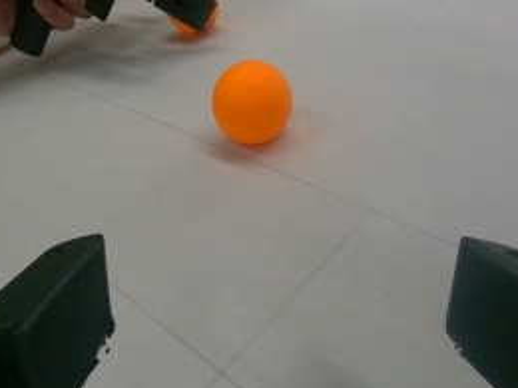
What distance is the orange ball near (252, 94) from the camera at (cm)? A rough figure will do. 20 cm
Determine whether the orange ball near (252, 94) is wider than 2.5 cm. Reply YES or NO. YES
